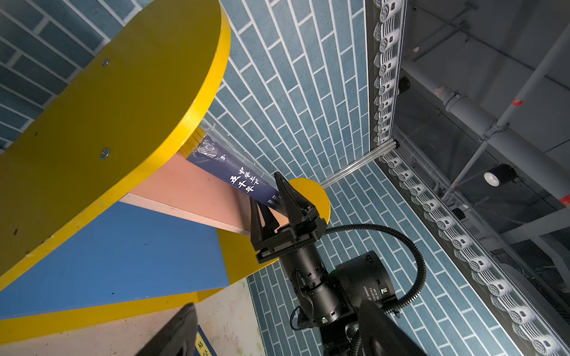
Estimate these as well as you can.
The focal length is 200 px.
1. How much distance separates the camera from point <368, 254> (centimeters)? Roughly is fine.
24 cm.
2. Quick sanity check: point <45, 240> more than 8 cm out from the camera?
Yes.
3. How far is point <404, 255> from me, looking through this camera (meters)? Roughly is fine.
0.81 m.
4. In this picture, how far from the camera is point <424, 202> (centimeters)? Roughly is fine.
84 cm.
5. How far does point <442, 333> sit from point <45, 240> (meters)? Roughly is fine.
1.02 m.
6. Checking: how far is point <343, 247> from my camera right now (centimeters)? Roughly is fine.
92 cm.
